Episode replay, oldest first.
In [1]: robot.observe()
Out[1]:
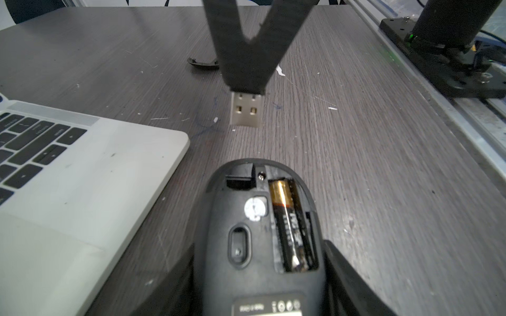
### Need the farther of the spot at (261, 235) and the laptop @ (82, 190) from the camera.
laptop @ (82, 190)

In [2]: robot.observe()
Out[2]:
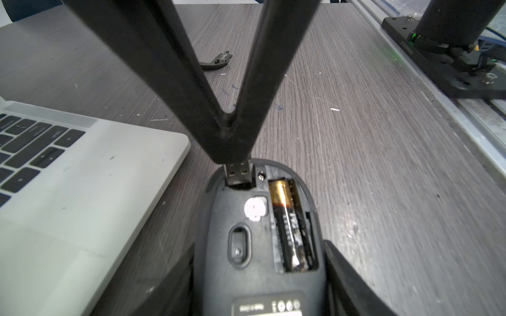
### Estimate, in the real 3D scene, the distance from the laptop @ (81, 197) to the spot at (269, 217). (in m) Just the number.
0.123

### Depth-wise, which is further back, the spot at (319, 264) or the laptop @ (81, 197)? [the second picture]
laptop @ (81, 197)

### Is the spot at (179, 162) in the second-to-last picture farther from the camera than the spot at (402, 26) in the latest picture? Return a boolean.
false

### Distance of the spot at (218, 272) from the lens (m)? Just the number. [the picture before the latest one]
0.065

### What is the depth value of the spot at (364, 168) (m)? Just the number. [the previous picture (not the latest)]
0.133

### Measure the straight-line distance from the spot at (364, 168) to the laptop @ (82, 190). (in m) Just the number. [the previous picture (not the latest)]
0.197

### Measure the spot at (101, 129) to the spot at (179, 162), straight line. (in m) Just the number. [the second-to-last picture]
0.084

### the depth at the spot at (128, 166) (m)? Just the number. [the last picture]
0.128

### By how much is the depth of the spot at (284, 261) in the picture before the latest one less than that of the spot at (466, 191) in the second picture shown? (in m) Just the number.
0.049

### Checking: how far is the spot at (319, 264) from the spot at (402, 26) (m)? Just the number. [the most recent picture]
0.357

